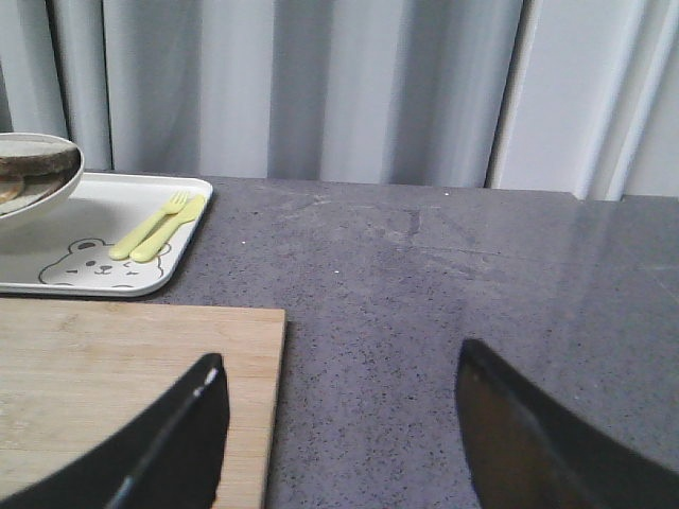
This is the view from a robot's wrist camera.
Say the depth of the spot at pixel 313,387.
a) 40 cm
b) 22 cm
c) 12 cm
a
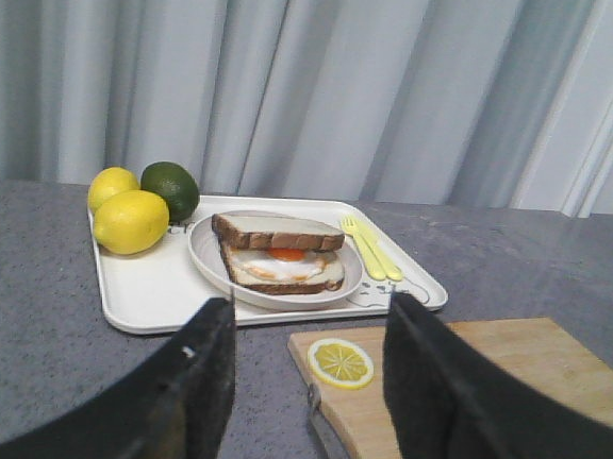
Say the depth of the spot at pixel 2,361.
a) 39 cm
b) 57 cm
a
